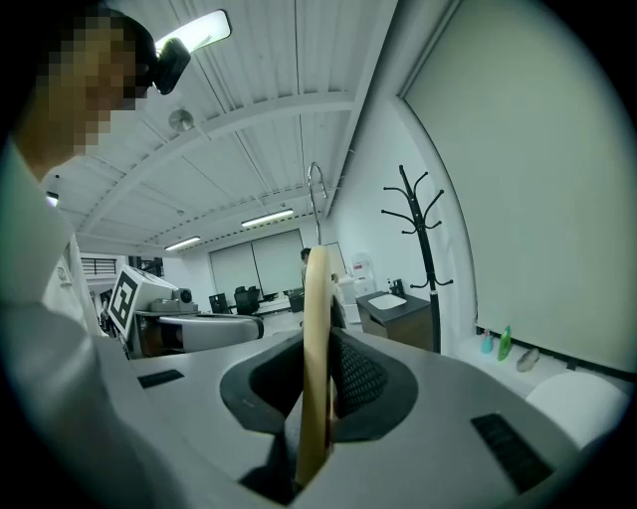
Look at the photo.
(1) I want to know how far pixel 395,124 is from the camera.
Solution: 0.97 m
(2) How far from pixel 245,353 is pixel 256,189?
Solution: 3.20 m
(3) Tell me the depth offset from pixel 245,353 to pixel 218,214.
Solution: 2.95 m
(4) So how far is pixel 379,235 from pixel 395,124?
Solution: 1.26 m
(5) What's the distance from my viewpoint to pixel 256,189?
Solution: 2.70 m
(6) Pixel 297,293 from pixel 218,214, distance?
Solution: 3.28 m
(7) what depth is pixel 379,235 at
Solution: 1.88 m
